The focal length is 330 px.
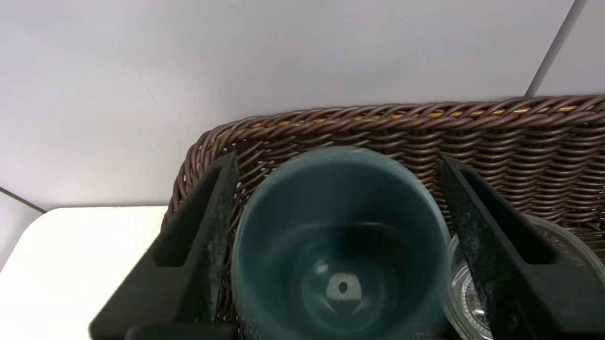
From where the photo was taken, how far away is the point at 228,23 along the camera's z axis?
14.7 centimetres

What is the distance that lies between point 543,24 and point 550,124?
0.052 metres

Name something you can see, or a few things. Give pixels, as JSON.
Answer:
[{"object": "tall blue-grey tumbler", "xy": [337, 245]}]

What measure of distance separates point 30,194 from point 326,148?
28.9 cm

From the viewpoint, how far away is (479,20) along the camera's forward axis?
13.7 centimetres

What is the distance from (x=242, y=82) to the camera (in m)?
0.175

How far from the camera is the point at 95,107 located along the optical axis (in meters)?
0.201

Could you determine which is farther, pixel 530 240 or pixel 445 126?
pixel 445 126

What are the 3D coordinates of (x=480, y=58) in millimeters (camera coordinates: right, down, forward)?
(83, -52, 153)

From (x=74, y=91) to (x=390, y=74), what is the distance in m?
0.174

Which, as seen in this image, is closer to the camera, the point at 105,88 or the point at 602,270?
the point at 602,270

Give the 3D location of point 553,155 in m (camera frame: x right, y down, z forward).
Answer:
(0.141, -0.008, 0.180)

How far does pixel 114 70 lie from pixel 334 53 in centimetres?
11.5

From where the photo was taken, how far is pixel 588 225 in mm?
217

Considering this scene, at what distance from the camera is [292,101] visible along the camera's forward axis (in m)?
0.184

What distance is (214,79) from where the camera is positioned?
175 mm

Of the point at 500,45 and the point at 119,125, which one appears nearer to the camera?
the point at 500,45

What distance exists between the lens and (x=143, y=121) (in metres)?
0.208
